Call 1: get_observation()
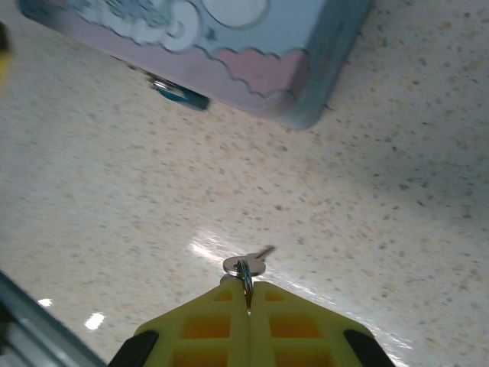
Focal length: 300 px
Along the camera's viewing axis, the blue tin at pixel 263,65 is 4.3 inches out.
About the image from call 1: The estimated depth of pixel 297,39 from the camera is 4.1 inches.
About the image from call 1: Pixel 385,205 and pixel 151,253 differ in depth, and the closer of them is pixel 385,205.
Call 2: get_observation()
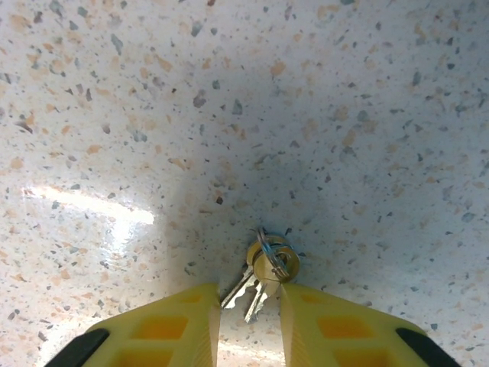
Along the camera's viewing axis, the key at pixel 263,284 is 3.6 inches out.
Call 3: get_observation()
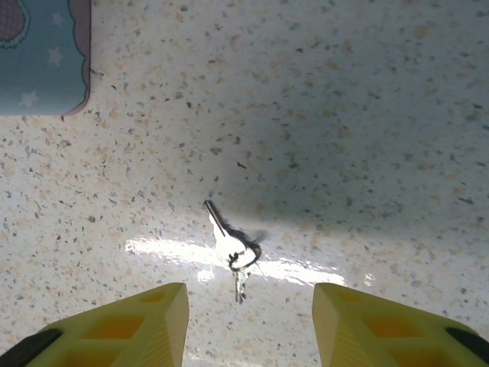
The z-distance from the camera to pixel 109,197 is 5.4 inches.
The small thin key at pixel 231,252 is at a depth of 5.2 inches.
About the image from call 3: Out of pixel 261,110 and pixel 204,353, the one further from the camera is pixel 204,353.
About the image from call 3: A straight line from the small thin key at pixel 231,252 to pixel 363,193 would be 2.4 inches long.
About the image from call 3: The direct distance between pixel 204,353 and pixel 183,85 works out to 5.0 inches.
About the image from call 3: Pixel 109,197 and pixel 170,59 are 2.6 inches apart.
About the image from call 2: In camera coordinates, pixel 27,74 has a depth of 2.9 inches.
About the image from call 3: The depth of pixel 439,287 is 4.7 inches.
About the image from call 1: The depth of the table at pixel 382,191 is 6.4 inches.
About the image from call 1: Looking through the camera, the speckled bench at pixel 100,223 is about 9.9 inches away.
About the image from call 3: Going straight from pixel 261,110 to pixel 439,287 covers 4.0 inches.
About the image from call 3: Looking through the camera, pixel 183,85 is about 4.7 inches away.
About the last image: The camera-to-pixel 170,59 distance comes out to 4.6 inches.
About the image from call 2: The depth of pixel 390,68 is 3.0 inches.
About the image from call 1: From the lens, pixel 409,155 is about 6.2 inches away.
